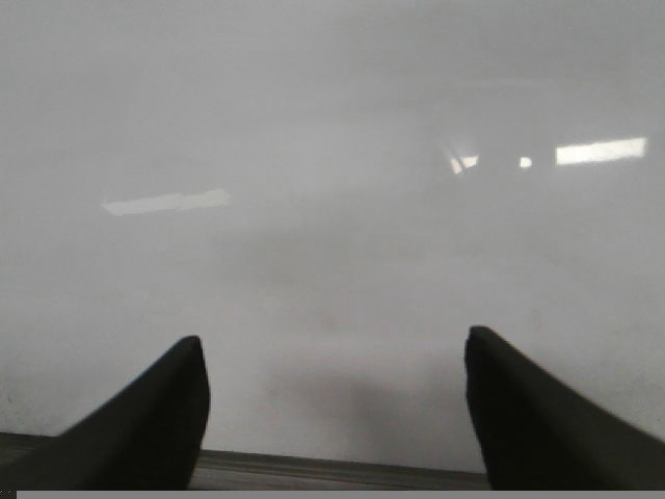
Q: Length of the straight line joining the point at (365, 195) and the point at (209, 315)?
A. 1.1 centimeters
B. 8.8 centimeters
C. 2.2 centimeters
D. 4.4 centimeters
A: B. 8.8 centimeters
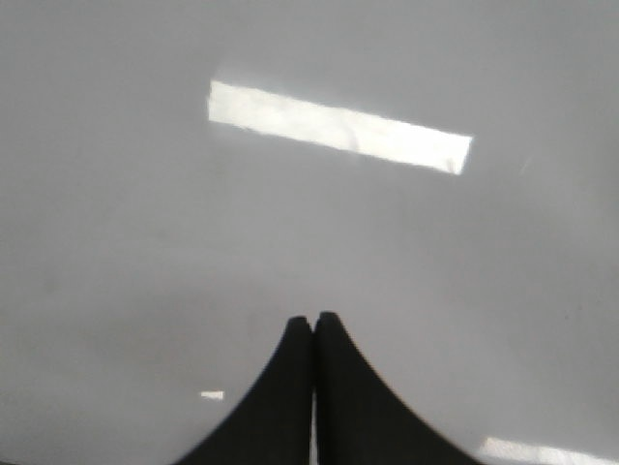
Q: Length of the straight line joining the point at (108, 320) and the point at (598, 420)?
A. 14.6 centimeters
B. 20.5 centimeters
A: B. 20.5 centimeters
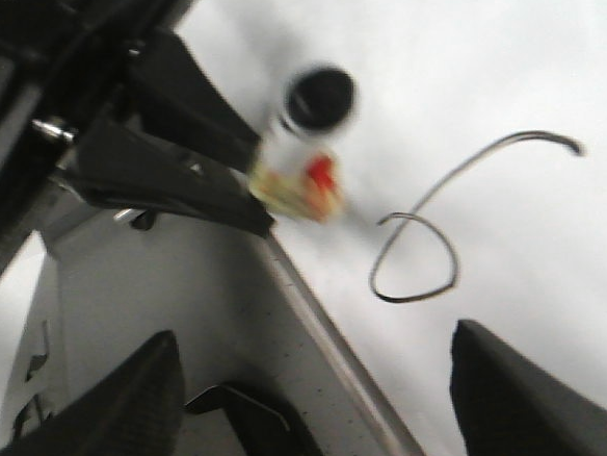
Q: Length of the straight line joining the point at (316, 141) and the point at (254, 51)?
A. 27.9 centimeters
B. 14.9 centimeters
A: B. 14.9 centimeters
